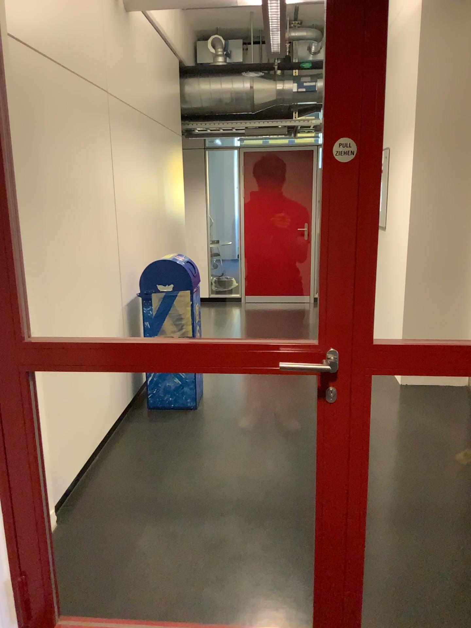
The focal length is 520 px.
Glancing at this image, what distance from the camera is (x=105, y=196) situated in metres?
3.22

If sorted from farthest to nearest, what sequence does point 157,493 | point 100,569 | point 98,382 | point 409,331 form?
1. point 409,331
2. point 98,382
3. point 157,493
4. point 100,569

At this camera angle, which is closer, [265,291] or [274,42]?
[265,291]

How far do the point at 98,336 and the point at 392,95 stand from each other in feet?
9.97

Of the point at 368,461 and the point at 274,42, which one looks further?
the point at 274,42

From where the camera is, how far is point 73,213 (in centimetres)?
271

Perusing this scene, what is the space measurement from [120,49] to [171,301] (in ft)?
5.74

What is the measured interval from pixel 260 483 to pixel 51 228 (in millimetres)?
1687

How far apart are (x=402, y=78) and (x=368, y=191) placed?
10.7ft

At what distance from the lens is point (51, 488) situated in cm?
243

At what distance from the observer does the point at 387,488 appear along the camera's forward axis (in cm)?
274

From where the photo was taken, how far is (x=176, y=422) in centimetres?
359

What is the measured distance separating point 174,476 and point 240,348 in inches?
64.8

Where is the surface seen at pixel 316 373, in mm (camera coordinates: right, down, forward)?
(222, 168, 1447)

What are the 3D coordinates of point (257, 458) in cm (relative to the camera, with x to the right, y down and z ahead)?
(12, 86, 307)

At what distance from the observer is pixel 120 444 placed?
10.7 feet

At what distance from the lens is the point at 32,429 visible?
5.29ft

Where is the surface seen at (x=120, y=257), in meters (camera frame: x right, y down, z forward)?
(-0.80, -0.37, 3.57)

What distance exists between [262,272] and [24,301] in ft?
6.19

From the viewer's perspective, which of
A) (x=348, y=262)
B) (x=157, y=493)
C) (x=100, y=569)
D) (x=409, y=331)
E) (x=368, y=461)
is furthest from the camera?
(x=409, y=331)

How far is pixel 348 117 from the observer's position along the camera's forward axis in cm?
133

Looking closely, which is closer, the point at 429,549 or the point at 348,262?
the point at 348,262

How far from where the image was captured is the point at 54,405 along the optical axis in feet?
8.16
